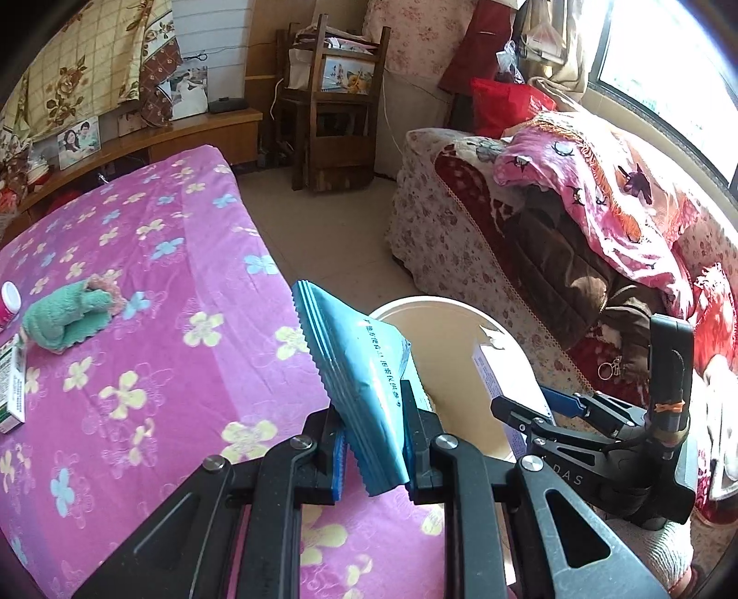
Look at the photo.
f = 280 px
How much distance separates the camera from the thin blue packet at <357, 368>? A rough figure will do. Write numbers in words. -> Nine centimetres
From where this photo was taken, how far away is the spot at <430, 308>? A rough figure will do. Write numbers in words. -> Forty-one centimetres
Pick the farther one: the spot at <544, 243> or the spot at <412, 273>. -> The spot at <412, 273>
